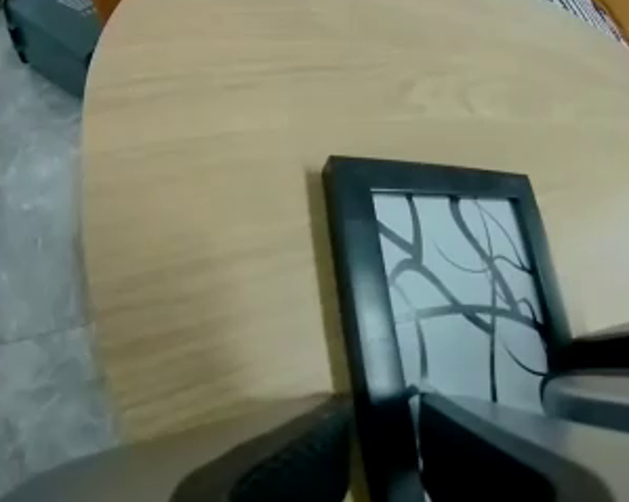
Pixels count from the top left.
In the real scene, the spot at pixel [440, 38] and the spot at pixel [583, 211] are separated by 15.7cm, point to point.
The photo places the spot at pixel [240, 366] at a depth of 10.3cm.
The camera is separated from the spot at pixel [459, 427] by 6.9cm.
